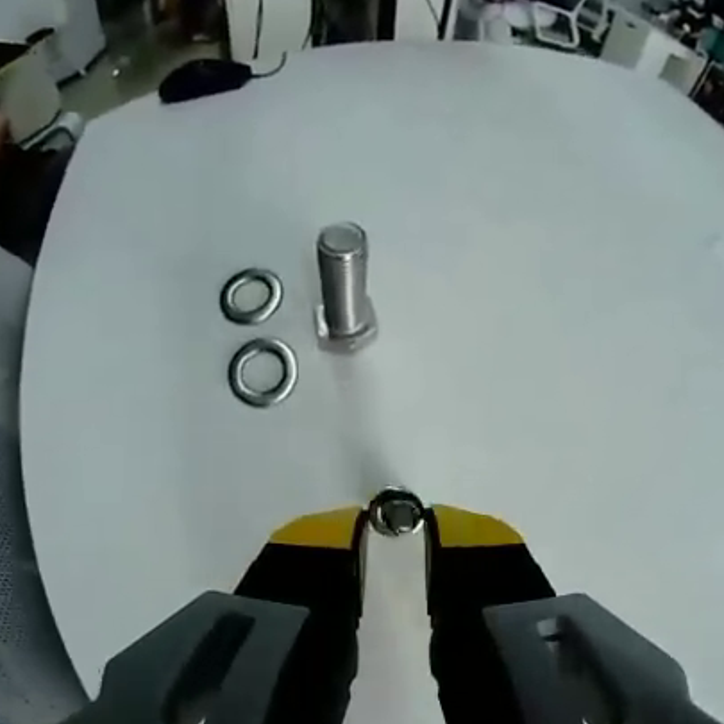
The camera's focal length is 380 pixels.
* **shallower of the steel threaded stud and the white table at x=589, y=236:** the steel threaded stud
